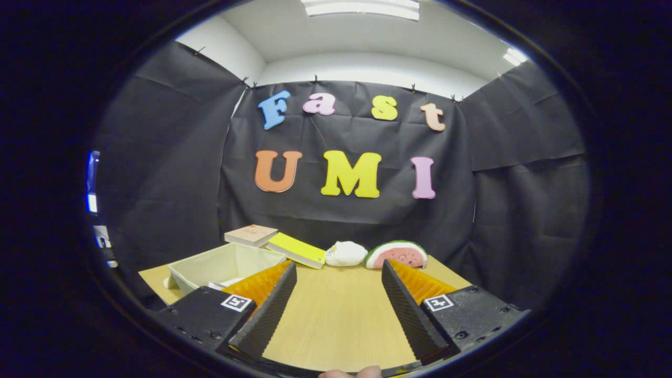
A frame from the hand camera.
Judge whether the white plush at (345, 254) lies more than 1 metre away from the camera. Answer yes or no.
no
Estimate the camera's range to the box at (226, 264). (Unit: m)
The depth is 0.378 metres.
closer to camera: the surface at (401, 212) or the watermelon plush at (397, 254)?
The watermelon plush at (397, 254) is the nearer one.
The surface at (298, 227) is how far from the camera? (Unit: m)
Depth: 1.024 metres.
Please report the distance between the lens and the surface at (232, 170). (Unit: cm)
It's 102.2 centimetres away.
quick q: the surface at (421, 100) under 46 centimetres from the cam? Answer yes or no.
no
